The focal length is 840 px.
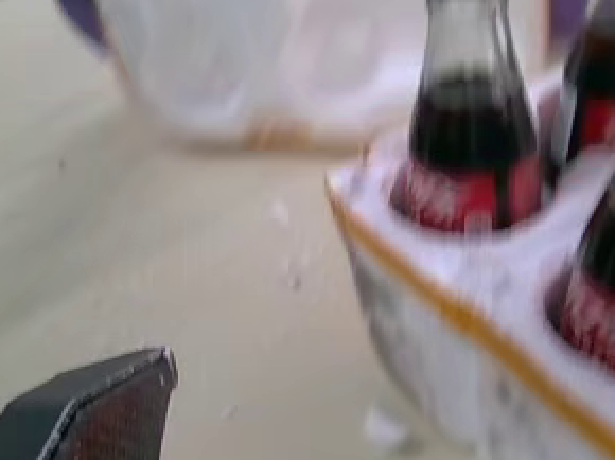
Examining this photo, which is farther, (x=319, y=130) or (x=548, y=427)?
(x=319, y=130)

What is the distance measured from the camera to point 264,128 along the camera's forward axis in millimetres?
526

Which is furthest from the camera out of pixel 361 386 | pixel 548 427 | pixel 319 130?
pixel 319 130

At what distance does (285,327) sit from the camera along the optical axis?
0.422 meters

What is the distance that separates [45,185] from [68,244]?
0.074 m

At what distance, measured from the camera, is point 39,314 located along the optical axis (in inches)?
17.90

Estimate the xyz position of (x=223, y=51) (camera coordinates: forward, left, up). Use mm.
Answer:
(493, 47, 101)

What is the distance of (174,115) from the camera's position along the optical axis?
514 mm

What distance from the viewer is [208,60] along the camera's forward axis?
0.495m

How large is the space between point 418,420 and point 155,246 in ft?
0.676

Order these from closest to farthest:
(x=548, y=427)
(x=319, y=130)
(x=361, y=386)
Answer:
1. (x=548, y=427)
2. (x=361, y=386)
3. (x=319, y=130)

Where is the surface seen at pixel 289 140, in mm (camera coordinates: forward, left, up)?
(540, 11, 55)

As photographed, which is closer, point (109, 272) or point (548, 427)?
point (548, 427)

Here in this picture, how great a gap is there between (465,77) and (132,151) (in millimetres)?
339

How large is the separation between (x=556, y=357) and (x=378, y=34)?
287 millimetres

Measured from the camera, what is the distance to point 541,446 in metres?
0.264

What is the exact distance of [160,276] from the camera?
47.0cm

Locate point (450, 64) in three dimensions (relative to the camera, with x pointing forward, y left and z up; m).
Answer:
(0.291, -0.049, 0.056)

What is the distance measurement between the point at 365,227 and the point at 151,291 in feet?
0.608

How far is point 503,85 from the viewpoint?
293 mm

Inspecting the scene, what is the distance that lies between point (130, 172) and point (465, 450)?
1.026 feet

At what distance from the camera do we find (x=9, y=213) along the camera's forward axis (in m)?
0.539
